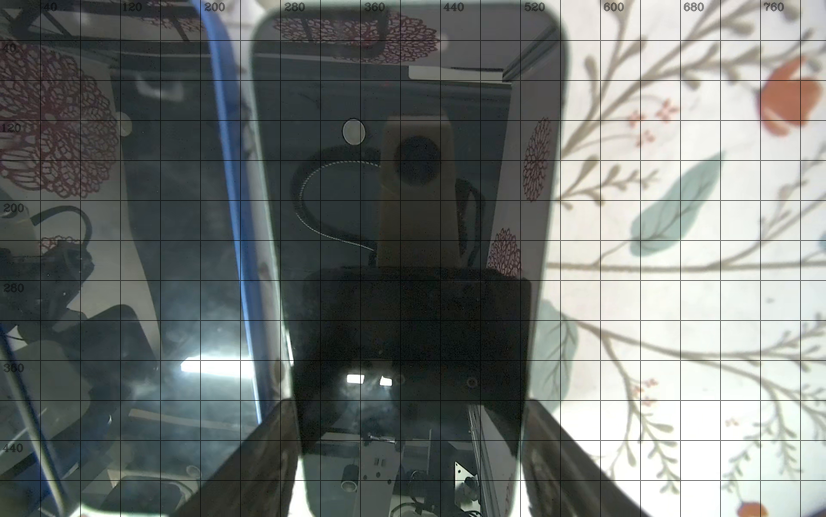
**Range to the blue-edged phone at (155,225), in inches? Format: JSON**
{"value_in": 2.9}

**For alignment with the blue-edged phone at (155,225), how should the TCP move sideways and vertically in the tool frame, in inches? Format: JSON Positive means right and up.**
{"right_in": -2.5, "up_in": 2.4}

